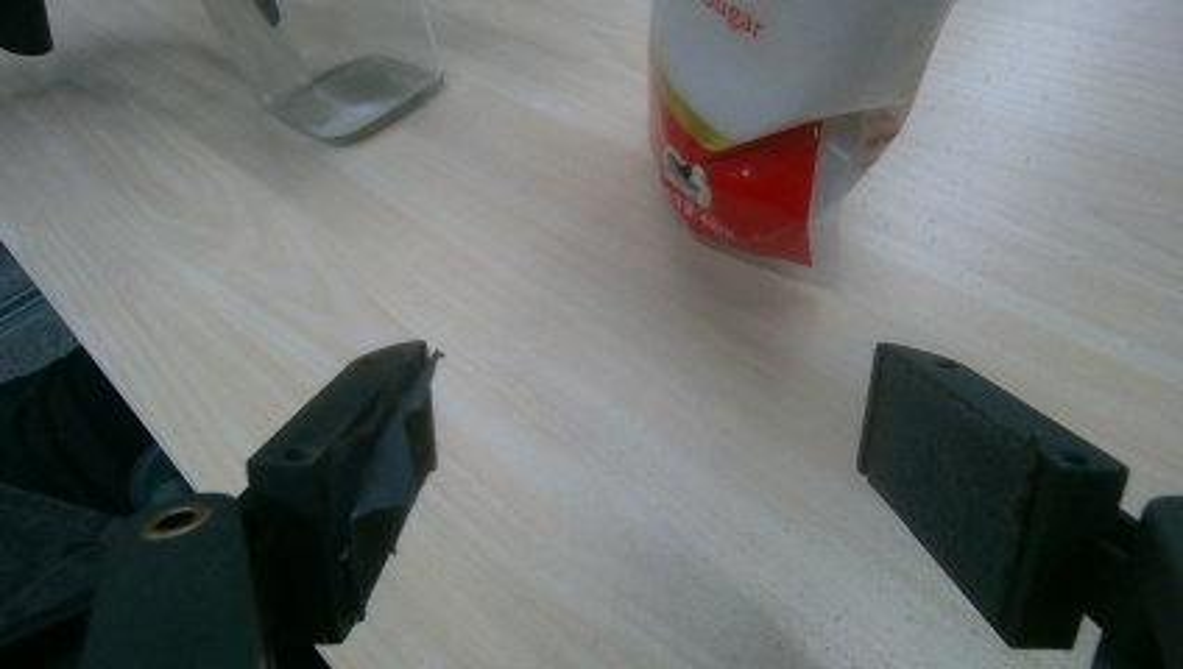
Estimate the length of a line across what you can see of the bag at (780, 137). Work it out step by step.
Real span ≈ 6.5 cm
Opposite edges: (651, 137), (891, 137)
Span in pixels = 891 - 651 = 240 px
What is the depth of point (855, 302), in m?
0.189
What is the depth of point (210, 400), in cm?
18.8
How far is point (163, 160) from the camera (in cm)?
27.7
